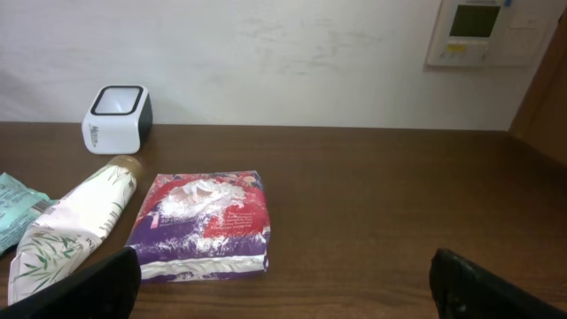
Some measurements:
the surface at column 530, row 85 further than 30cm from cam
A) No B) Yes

B) Yes

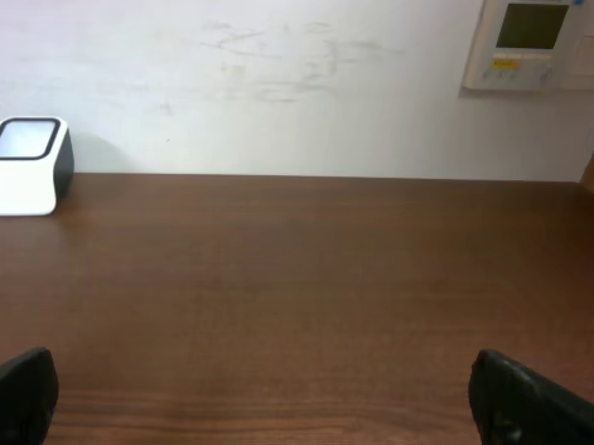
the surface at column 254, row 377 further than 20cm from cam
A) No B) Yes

B) Yes

